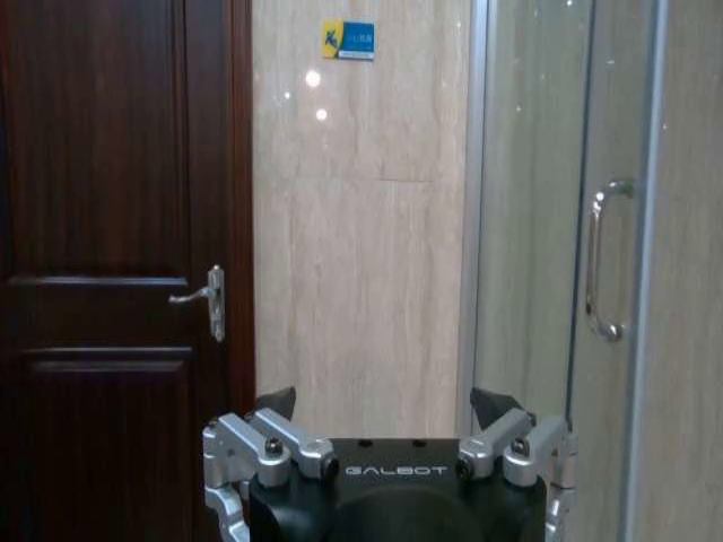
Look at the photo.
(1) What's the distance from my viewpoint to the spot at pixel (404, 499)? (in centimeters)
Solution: 11.6 centimeters, roughly.
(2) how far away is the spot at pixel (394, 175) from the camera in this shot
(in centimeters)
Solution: 88.2 centimeters.
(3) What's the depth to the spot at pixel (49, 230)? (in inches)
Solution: 35.9 inches or so.
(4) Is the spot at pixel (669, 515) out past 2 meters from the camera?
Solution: nope
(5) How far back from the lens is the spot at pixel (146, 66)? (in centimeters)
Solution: The spot at pixel (146, 66) sits about 90.4 centimeters away.
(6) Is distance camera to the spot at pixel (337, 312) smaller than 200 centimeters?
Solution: yep
